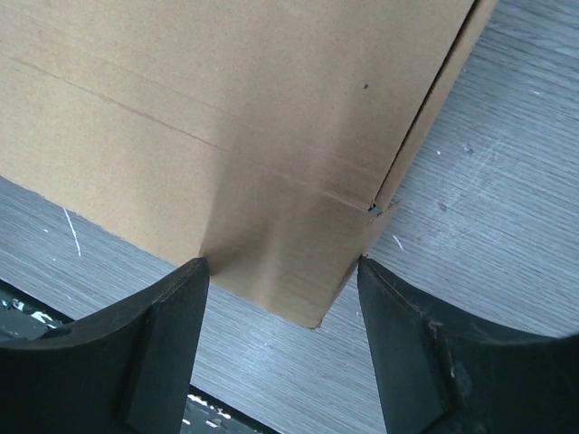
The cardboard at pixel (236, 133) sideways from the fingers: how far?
Left by 1.5 centimetres.

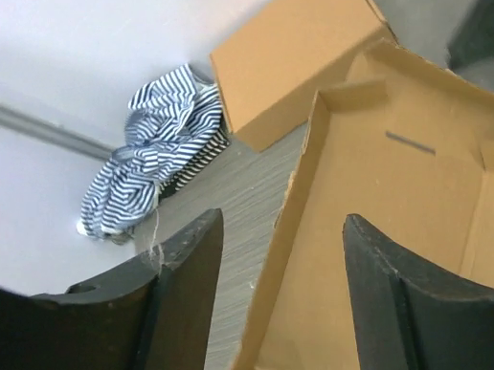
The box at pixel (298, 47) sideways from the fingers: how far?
Right by 1.9 centimetres.

